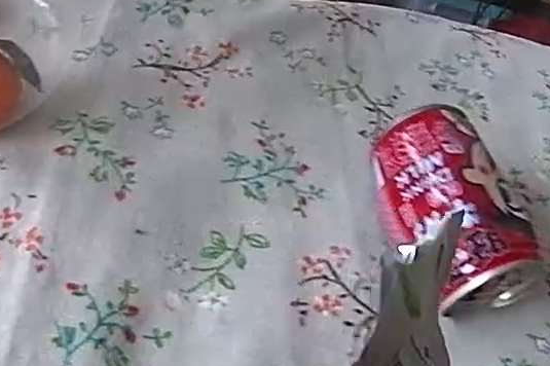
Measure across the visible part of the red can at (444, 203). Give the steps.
Actual span: about 9.2 cm
Edges: (396, 121), (503, 304)
Span in the image = sqrt((503 - 396)^2 + (304 - 121)^2) = 212 px
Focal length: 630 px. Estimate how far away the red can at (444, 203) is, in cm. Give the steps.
Distance from the camera = focal length * actual span / span in the image = 630 * 9.2 / 212 = 27.3 cm
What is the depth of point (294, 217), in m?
0.27
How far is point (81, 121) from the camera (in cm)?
26.4
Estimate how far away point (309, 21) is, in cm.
35.7
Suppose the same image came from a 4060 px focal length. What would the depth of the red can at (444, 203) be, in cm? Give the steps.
Distance from the camera = focal length * actual span / span in the image = 4060 * 9.2 / 212 = 176.2 cm
